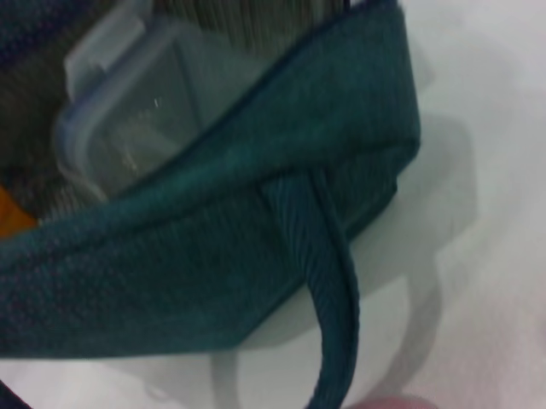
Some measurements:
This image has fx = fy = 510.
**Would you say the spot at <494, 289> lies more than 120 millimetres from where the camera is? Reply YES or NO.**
YES.

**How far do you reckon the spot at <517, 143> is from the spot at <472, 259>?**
73 millimetres.

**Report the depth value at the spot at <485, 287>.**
242 millimetres.

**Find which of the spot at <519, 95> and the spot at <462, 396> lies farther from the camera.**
The spot at <519, 95>.

